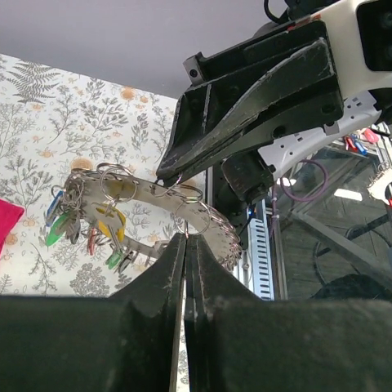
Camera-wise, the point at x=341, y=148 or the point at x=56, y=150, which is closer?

The point at x=56, y=150.

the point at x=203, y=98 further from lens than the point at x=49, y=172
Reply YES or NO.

NO.

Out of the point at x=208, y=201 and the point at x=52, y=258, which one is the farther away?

The point at x=208, y=201.

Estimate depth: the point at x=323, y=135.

503 millimeters.

